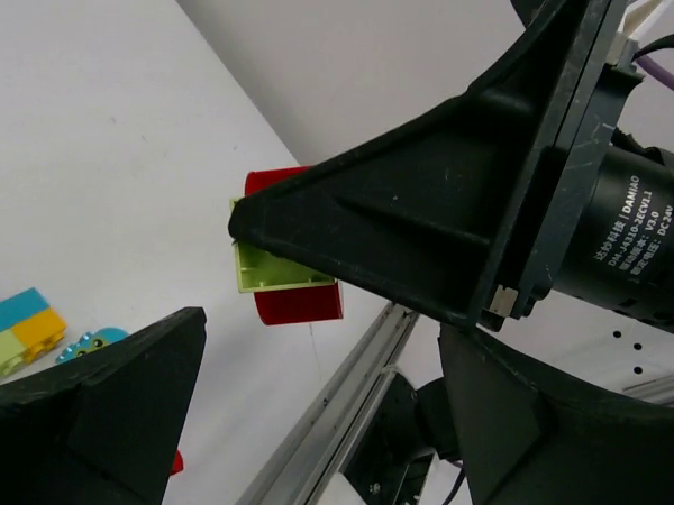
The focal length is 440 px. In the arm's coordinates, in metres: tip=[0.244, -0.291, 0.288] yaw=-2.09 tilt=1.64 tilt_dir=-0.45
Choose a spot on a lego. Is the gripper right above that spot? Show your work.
Lego: pixel (41, 331)
Where the gripper would land: (319, 322)
Error right in the image ≈ -0.060 m
Error up in the image ≈ 0.096 m, after correcting for the viewing angle (in raw pixels, the point is below the landing spot)
Image right, in the arm's axes = (cos(yaw), sin(yaw)) = (cos(-2.09), sin(-2.09)) = (-0.496, -0.868)
Image up, in the arm's axes = (-sin(yaw), cos(yaw)) = (0.868, -0.496)
Move = error right × image right + error up × image up = -0.060 × (-0.496, -0.868) + 0.096 × (0.868, -0.496) = (0.113, 0.004) m
Target = tip + move = (0.244, -0.291) + (0.113, 0.004) = (0.357, -0.287) m
Length of the move = √(0.113² + 0.004²) = 0.113 m
Lined up (within 0.02 m)? 0.113 ≥ 0.02, so no
